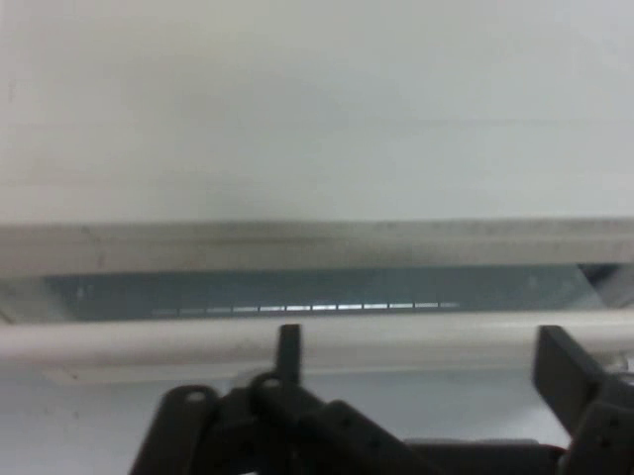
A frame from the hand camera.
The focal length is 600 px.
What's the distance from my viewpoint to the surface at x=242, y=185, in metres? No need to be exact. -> 0.28 m, roughly.
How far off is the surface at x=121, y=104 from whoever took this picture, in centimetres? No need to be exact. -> 30 cm, roughly.
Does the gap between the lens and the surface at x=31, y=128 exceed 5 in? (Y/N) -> Y
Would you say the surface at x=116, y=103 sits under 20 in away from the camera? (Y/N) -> Y
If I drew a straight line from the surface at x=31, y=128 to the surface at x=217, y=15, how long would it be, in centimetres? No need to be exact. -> That's roughly 12 cm.
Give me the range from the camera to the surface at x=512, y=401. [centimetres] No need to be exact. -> About 55 cm from the camera.
